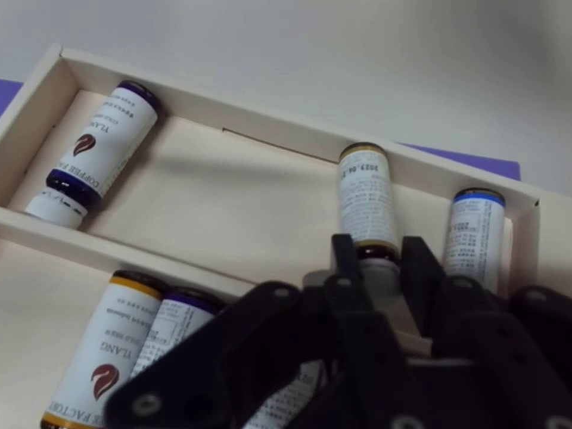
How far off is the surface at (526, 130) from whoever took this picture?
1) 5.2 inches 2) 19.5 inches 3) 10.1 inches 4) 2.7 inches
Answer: 3) 10.1 inches
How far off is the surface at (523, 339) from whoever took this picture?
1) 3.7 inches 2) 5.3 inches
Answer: 1) 3.7 inches
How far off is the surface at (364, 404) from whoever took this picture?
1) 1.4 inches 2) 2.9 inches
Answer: 2) 2.9 inches
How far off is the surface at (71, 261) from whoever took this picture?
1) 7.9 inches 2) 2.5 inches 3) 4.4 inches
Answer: 1) 7.9 inches
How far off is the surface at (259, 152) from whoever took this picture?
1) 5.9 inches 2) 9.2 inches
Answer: 2) 9.2 inches
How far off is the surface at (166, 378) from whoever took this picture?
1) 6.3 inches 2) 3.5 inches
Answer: 2) 3.5 inches
